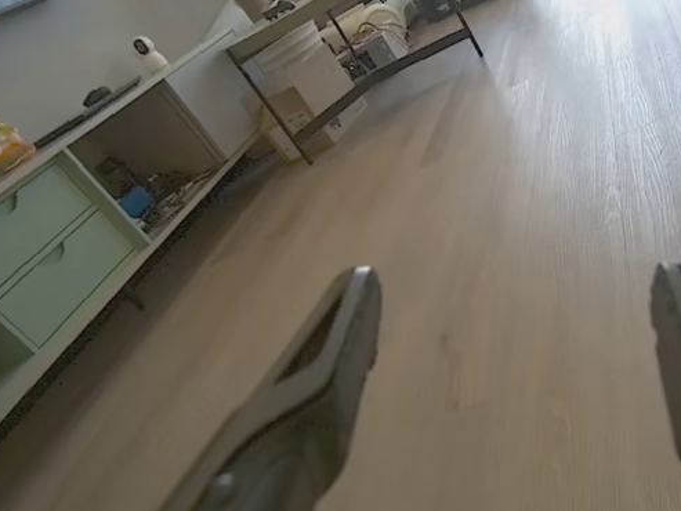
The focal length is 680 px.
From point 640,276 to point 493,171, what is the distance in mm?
661

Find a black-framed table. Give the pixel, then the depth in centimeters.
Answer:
(359, 26), 315.3 centimeters

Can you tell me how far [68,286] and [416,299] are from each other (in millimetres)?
1017

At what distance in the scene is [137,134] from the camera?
8.330 ft

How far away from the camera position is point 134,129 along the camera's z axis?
2529 millimetres

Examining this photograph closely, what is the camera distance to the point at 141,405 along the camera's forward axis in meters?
1.693

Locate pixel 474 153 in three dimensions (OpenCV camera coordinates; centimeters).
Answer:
(32.8, -25.0, 169.2)

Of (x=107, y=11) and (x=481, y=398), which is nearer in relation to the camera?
(x=481, y=398)

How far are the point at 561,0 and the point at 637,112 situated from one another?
1311 mm

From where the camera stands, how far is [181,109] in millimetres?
2407

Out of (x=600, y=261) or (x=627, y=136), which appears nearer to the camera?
(x=600, y=261)

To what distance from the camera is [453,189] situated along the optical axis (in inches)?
62.67

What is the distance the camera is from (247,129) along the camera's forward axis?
2617mm

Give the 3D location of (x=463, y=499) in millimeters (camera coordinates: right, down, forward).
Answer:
(144, 284, 830)

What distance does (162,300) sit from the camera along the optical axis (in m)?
2.269

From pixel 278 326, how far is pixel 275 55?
1.327 m

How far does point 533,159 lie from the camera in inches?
57.10

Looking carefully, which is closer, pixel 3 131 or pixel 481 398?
pixel 481 398
